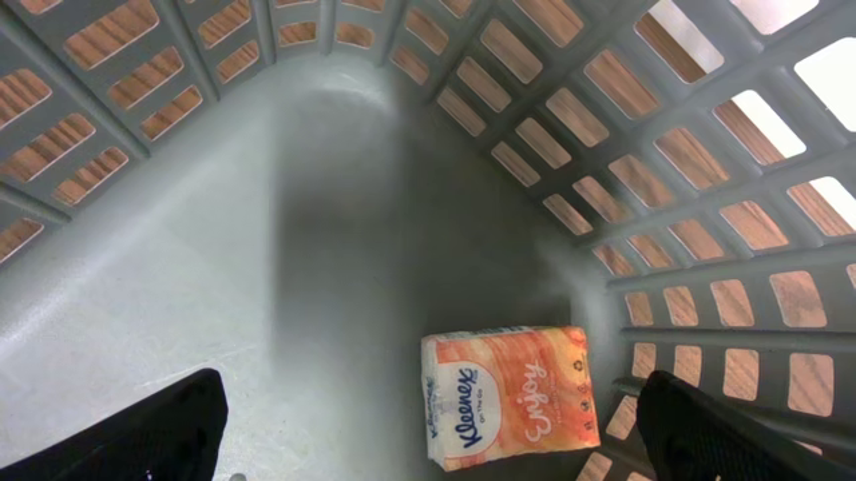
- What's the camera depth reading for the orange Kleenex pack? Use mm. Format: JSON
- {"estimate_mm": 180}
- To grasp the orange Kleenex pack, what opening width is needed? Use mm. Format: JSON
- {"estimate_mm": 51}
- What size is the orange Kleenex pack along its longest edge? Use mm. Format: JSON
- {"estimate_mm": 74}
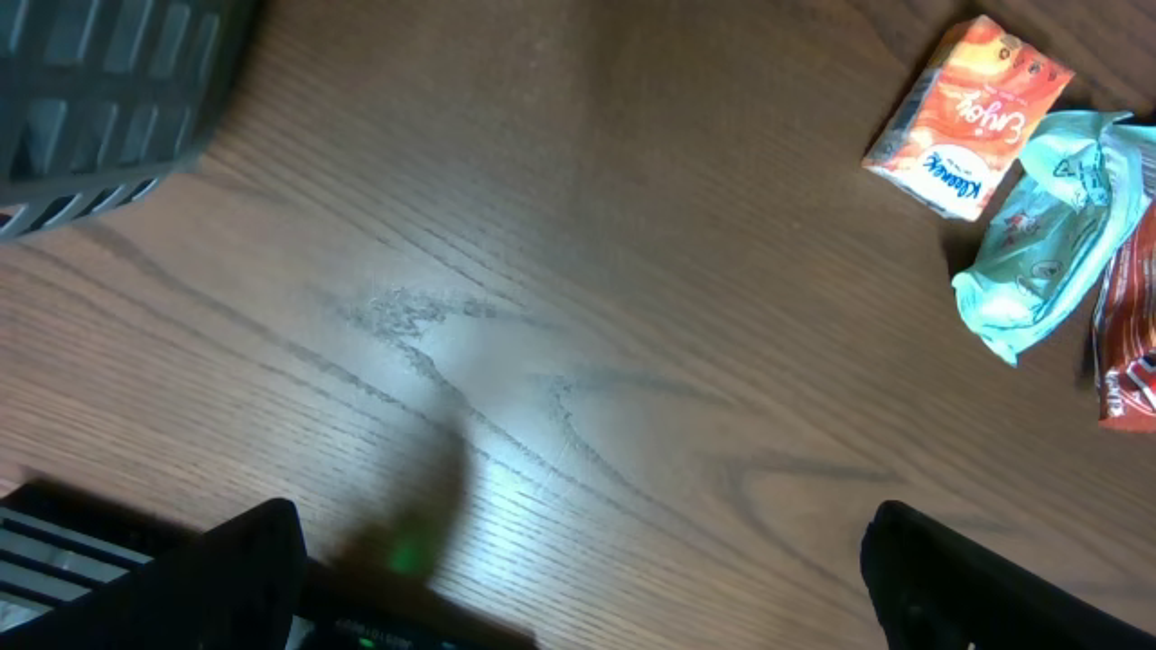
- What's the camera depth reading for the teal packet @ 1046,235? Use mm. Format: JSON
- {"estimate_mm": 275}
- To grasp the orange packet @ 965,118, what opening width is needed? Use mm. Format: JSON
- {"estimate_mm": 55}
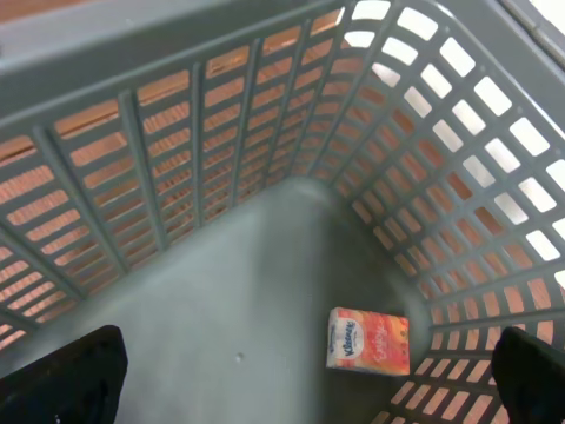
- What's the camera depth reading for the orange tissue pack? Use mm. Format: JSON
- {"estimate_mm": 341}
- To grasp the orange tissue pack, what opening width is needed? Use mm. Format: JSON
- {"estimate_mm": 52}
